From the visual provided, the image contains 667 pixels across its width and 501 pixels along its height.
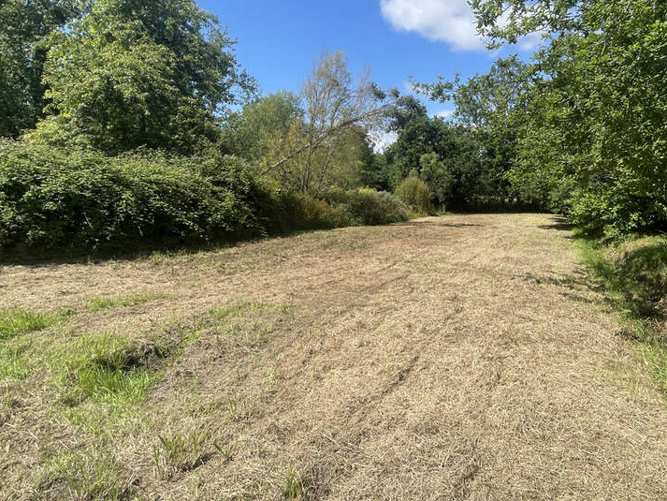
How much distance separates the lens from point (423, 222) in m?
17.7

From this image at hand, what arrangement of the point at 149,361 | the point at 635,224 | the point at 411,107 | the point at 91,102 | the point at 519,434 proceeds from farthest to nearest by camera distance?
the point at 411,107 → the point at 91,102 → the point at 635,224 → the point at 149,361 → the point at 519,434

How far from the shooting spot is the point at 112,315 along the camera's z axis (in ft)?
14.2

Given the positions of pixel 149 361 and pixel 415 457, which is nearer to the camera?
pixel 415 457

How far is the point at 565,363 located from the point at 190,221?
7.85m

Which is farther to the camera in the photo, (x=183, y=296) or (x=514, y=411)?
(x=183, y=296)

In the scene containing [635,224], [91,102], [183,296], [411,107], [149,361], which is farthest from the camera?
[411,107]

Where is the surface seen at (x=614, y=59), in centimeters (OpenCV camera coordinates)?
(337, -229, 324)

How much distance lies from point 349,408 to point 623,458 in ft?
5.92

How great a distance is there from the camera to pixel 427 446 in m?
2.17

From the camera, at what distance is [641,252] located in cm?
605

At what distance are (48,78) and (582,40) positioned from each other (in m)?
13.3

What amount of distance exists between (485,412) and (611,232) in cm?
880

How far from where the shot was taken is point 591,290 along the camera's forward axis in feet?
16.7

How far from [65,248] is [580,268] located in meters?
10.3

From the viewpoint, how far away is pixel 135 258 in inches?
286

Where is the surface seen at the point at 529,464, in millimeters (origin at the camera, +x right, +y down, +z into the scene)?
(1210, 1275, 1946)

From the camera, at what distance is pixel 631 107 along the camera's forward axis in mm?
3206

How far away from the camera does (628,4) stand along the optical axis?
2.82 metres

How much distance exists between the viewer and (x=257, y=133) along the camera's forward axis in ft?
61.1

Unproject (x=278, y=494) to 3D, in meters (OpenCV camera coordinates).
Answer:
(-0.23, 1.23, 1.94)

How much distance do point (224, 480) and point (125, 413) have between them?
3.33ft

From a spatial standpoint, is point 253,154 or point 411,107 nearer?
point 253,154
